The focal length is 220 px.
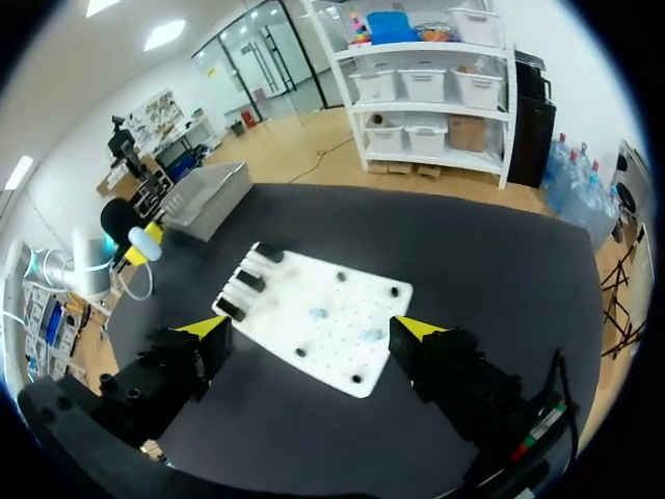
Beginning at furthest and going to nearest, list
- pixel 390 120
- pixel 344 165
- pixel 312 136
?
1. pixel 312 136
2. pixel 344 165
3. pixel 390 120

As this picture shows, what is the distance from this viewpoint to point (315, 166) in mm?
2049

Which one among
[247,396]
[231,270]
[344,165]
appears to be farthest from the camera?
[344,165]

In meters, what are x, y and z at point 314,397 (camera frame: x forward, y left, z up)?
(0.223, 0.006, -0.192)

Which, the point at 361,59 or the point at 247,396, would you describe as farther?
the point at 361,59

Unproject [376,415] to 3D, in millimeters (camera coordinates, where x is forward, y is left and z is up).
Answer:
(187, -66, -197)

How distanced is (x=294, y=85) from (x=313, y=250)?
3404 millimetres

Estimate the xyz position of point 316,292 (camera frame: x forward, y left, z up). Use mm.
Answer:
(312, 4, -72)

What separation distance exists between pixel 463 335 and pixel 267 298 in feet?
0.996

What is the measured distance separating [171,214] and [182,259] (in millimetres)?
282

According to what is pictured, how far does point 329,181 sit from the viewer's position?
1.811m

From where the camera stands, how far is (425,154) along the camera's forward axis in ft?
4.462

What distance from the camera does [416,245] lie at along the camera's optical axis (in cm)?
31.2

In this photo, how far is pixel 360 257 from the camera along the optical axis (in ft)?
1.093

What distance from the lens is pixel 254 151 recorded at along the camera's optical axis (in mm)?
2921

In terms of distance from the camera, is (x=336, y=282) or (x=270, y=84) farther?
(x=270, y=84)

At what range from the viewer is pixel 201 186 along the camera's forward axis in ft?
2.401

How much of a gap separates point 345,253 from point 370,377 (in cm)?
19.4

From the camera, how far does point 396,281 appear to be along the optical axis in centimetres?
28.3

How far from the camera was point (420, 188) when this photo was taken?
142.1 centimetres

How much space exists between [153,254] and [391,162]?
1757 mm

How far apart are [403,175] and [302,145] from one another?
1400mm

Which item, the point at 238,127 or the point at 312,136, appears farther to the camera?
the point at 238,127
